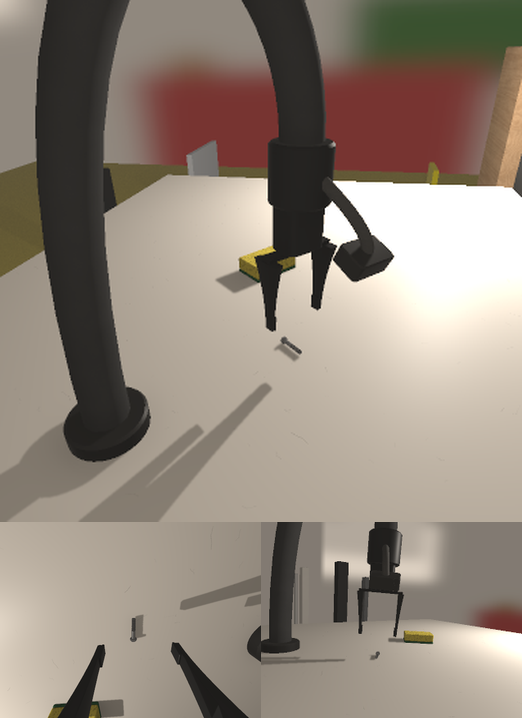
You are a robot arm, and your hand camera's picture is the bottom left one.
tool tip to the bolt at pixel [133, 630] along axis - 4.8 cm
left/right shift for the bolt at pixel [133, 630] - left 0.3 cm
